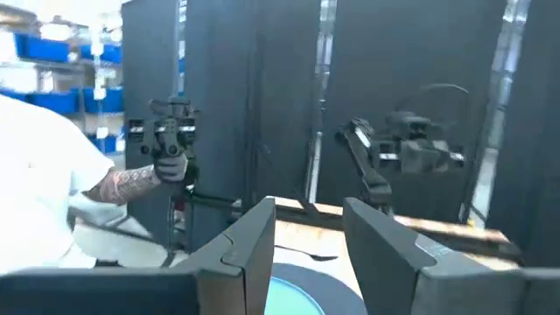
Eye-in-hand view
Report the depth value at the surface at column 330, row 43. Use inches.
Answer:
51.0 inches
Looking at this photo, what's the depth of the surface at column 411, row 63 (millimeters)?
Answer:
1165 millimeters
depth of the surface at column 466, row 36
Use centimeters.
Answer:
107.1 centimeters
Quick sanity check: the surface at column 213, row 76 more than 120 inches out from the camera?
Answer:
No
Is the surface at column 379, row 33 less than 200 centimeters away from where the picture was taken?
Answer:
Yes
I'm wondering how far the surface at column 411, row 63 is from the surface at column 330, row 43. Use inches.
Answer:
14.4 inches
